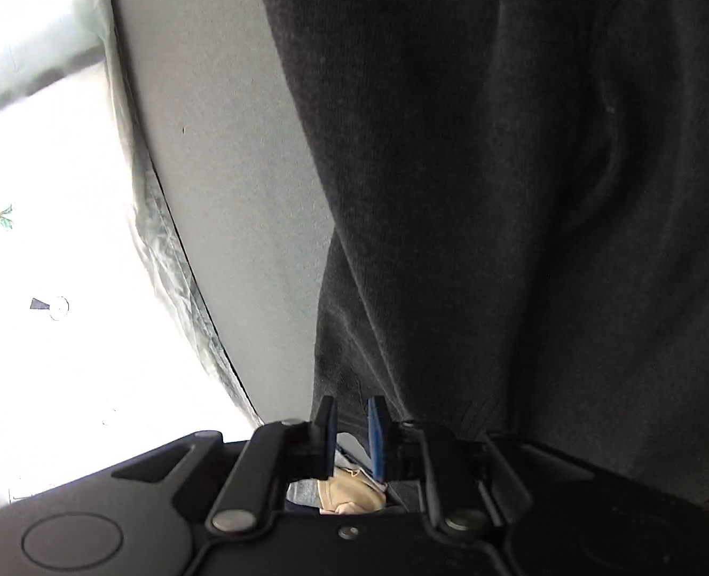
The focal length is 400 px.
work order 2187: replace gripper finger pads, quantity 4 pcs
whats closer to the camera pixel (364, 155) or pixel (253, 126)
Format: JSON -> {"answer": "pixel (364, 155)"}
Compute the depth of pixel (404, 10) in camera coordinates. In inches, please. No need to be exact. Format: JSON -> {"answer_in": 3}
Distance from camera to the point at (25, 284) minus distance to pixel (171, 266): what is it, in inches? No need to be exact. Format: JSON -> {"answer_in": -5}
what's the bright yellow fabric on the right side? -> the fabric is dark grey or black, not yellow
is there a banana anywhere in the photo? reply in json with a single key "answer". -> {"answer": "no"}
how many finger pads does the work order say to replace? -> the work order says to replace 4 pcs.
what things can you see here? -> there's a black gripper, dark fabric, a plain grey surface, a bright white area with crinkly clear plastic along its edge, and something tan near the bottom.
